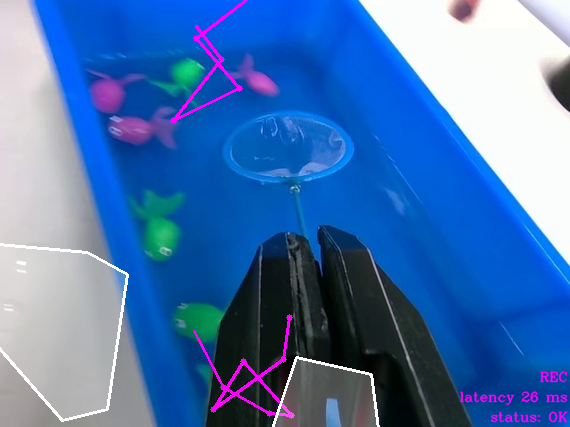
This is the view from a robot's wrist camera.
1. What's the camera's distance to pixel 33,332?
160 mm
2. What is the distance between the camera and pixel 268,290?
65 mm
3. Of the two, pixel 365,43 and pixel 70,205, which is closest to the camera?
Pixel 70,205
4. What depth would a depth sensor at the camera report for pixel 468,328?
200 mm
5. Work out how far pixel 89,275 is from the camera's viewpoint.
176 mm
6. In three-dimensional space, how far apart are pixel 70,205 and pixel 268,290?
170 mm
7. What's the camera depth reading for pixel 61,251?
180 mm
